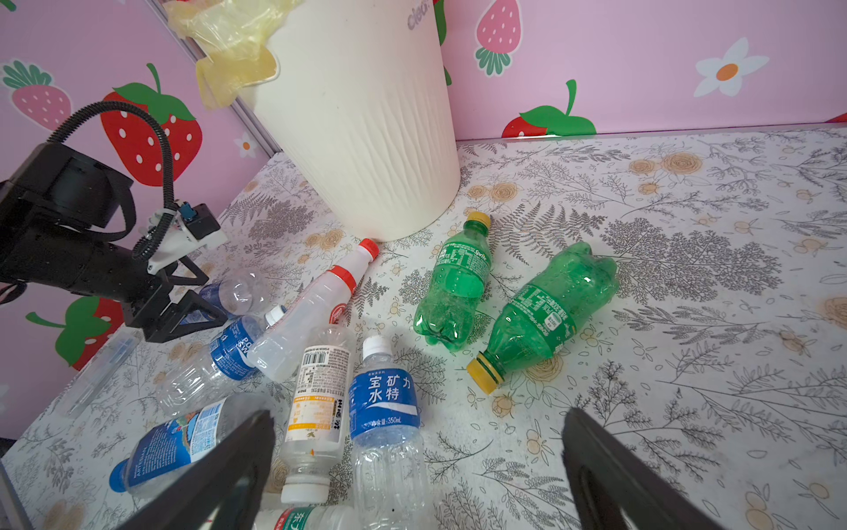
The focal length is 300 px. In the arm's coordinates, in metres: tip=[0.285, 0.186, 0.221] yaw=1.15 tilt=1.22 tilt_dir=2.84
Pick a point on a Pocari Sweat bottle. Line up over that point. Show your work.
Pocari Sweat bottle: at (389, 466)
Where the gripper would land: (493, 498)
Offset right in the picture ≈ -0.083 m
Offset up in the picture ≈ 0.021 m
Picture right, in the arm's axes = (cos(yaw), sin(yaw)) = (cos(1.15), sin(1.15)) = (0.408, 0.913)
Picture up, in the arm's axes = (-sin(yaw), cos(yaw)) = (-0.913, 0.408)
Move = offset right × picture right + offset up × picture up = -0.083 × (0.408, 0.913) + 0.021 × (-0.913, 0.408) = (-0.053, -0.067) m
Goal = tip + move = (0.285, 0.186) + (-0.053, -0.067) = (0.232, 0.119) m
Distance to move = √((-0.053)² + (-0.067)²) = 0.085 m
Lined up before the move (within 0.02 m)? 0.085 ≥ 0.02, so no
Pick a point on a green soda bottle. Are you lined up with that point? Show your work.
Green soda bottle: at (554, 304)
Where the gripper would land: (493, 498)
Offset right in the picture ≈ 0.081 m
Offset up in the picture ≈ 0.118 m
Picture right, in the arm's axes = (cos(yaw), sin(yaw)) = (cos(1.15), sin(1.15)) = (0.408, 0.913)
Picture up, in the arm's axes = (-sin(yaw), cos(yaw)) = (-0.913, 0.408)
Move = offset right × picture right + offset up × picture up = 0.081 × (0.408, 0.913) + 0.118 × (-0.913, 0.408) = (-0.075, 0.122) m
Goal = tip + move = (0.285, 0.186) + (-0.075, 0.122) = (0.210, 0.308) m
Distance to move = √((-0.075)² + 0.122²) = 0.143 m
Lined up (within 0.02 m)? 0.143 ≥ 0.02, so no
